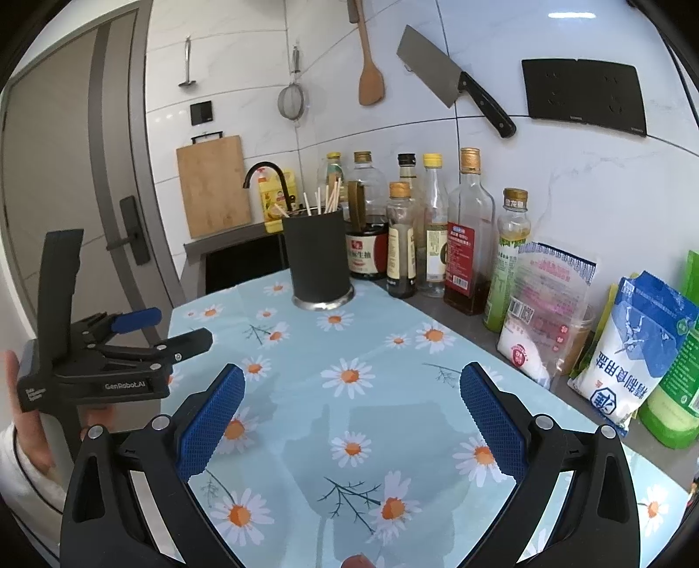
<question>Camera-to-spot at column 174, row 246 range in cm?</question>
<answer>88.8 cm.</answer>
<question>What's the range from the camera to the spot at column 364, row 377 in cm?</question>
<answer>31.6 cm.</answer>
<question>What distance is there between the spot at column 364, row 377 and the spot at column 174, row 246 in cm?</question>
<answer>94.6 cm.</answer>
<question>What's the camera's distance to the spot at column 420, row 405 in cm?</question>
<answer>26.7 cm.</answer>
